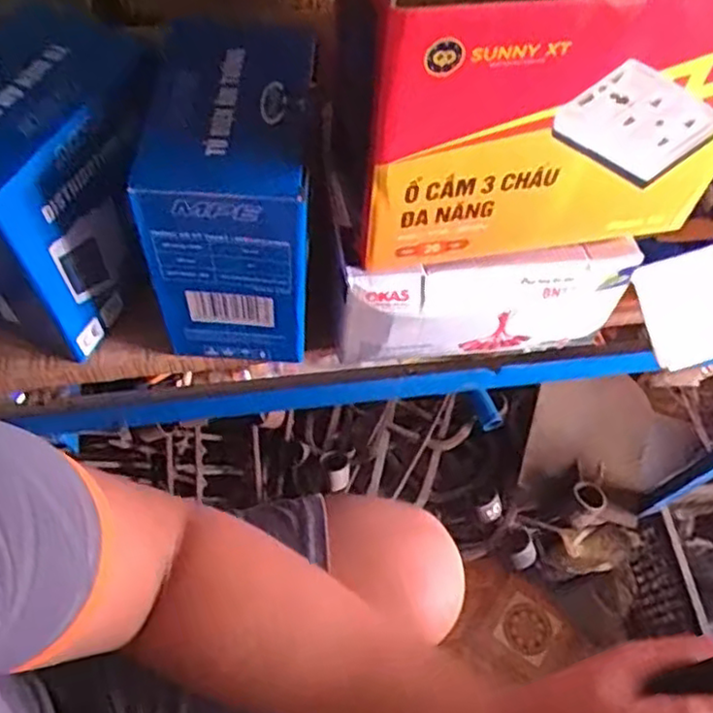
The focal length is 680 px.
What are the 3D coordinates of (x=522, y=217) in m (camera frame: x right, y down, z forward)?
(0.101, -0.084, 0.416)

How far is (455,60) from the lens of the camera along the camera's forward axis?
31.1 cm

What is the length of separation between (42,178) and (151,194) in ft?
0.237

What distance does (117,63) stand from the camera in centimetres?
41.2

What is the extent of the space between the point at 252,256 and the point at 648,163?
9.41 inches

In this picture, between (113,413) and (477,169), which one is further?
(113,413)

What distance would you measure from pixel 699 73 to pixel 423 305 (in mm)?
196

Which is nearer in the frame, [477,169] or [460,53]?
[460,53]

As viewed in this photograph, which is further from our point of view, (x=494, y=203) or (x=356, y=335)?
(x=356, y=335)

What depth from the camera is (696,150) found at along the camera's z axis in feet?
1.321

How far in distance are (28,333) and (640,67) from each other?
1.398ft

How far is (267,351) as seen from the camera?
48.6 cm

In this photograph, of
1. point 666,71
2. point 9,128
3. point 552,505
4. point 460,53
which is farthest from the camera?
point 552,505

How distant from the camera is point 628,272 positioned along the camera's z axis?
0.455 meters

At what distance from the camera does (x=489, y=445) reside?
3.371ft

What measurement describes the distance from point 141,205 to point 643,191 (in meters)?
0.300

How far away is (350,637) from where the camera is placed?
1.314 ft

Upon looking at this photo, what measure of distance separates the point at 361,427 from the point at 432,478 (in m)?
0.133

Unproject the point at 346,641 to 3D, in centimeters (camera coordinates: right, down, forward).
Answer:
(-0.6, 16.9, 39.9)

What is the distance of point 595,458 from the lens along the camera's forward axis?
40.65 inches

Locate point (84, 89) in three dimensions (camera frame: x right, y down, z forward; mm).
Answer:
(-167, -164, 421)

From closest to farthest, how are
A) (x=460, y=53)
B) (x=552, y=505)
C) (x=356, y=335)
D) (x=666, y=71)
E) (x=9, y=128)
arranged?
(x=460, y=53) → (x=666, y=71) → (x=9, y=128) → (x=356, y=335) → (x=552, y=505)

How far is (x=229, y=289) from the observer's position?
430mm
